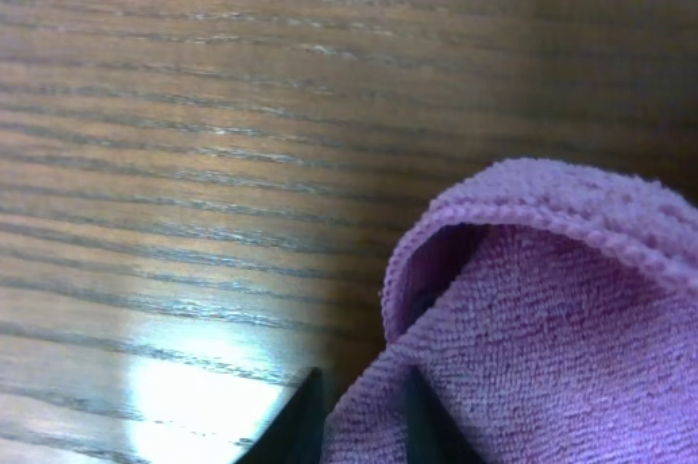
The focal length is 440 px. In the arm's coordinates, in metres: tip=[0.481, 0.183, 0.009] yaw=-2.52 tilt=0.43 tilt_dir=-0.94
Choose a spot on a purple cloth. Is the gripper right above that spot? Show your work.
Purple cloth: pixel (601, 343)
Spot straight below the gripper: (363, 401)
Error right in the picture ≈ 0.052 m
Error up in the picture ≈ 0.013 m
Picture right, in the arm's axes = (cos(yaw), sin(yaw)) = (cos(-2.52), sin(-2.52)) = (-0.813, -0.582)
Picture up, in the arm's axes = (-sin(yaw), cos(yaw)) = (0.582, -0.813)
Move = error right · picture right + error up · picture up = 0.052 · (-0.813, -0.582) + 0.013 · (0.582, -0.813) = (-0.035, -0.041) m
Target = tip + move = (0.481, 0.183) + (-0.035, -0.041) = (0.446, 0.142) m
Length of the move = √((-0.035)² + (-0.041)²) = 0.054 m
Lined up (within 0.02 m)? 0.054 ≥ 0.02, so no
